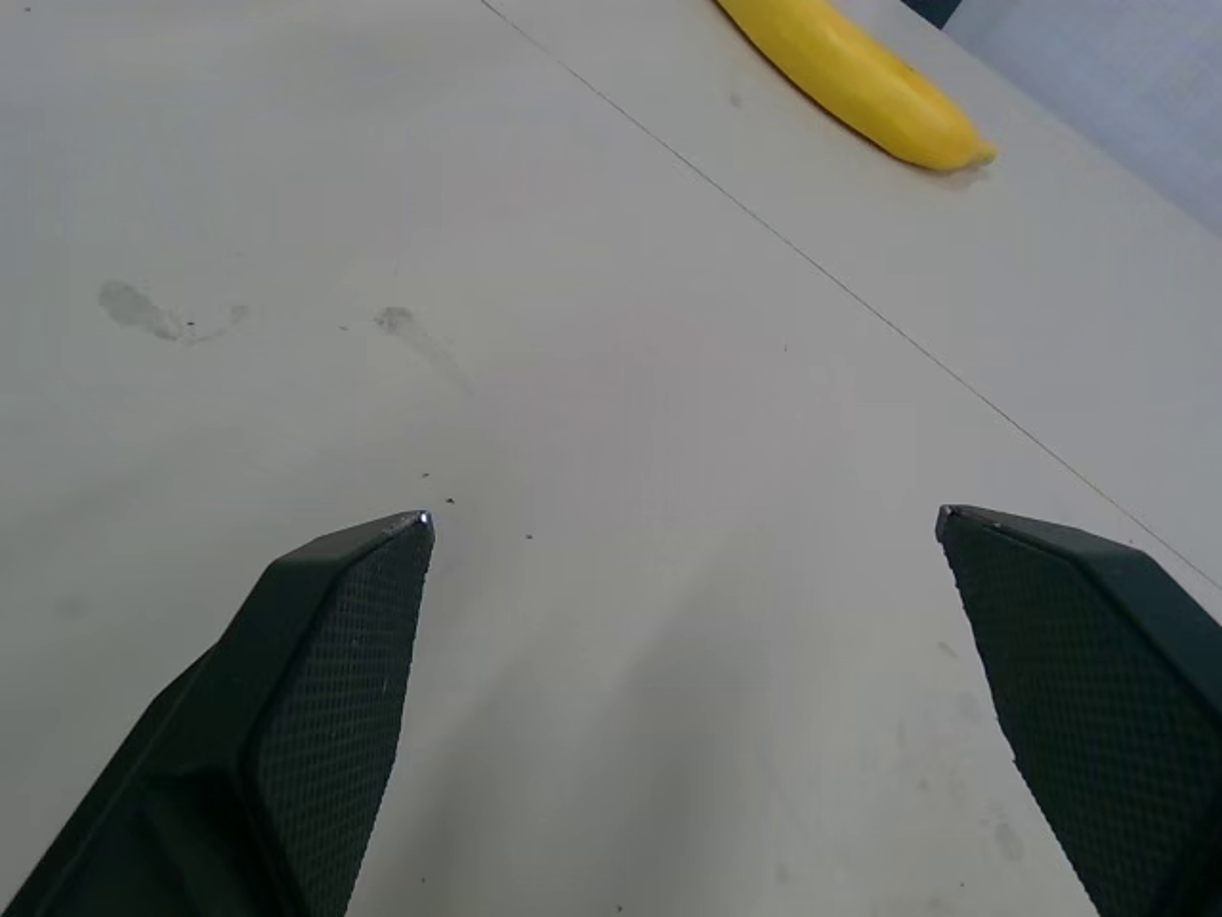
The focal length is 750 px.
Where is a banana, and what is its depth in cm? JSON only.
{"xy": [850, 81], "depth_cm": 34.8}
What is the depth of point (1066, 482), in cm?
25.9
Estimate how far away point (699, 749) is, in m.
0.15
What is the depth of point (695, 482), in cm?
18.6
